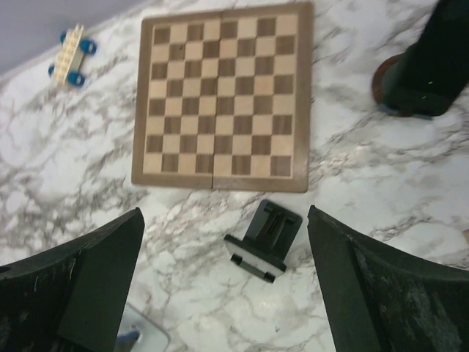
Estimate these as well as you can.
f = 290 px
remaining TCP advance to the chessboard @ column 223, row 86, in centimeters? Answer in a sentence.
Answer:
Along the gripper's pointing direction, the chessboard @ column 223, row 86 lies ahead of the fingertips by 31.9 cm.
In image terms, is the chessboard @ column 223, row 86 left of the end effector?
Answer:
Yes
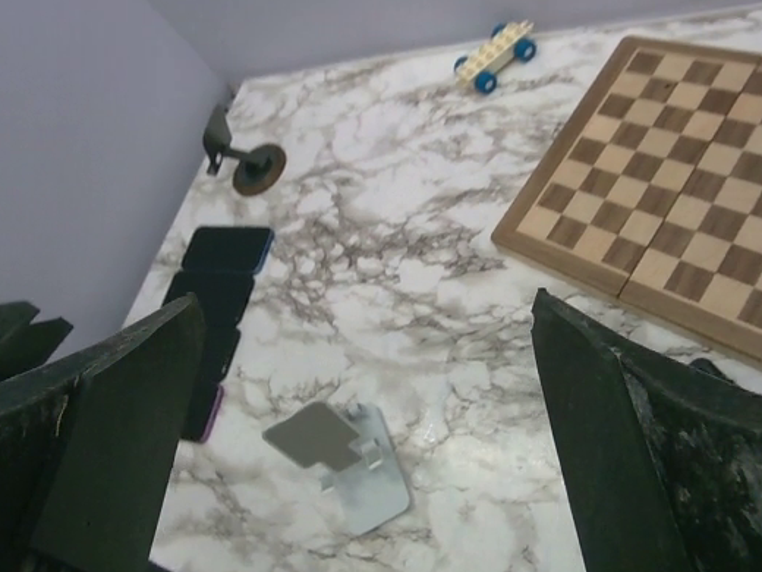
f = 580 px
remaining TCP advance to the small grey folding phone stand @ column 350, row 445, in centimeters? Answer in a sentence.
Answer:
Along the gripper's pointing direction, the small grey folding phone stand @ column 350, row 445 lies ahead of the fingertips by 10.6 cm.
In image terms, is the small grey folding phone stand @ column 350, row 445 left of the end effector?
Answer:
Yes
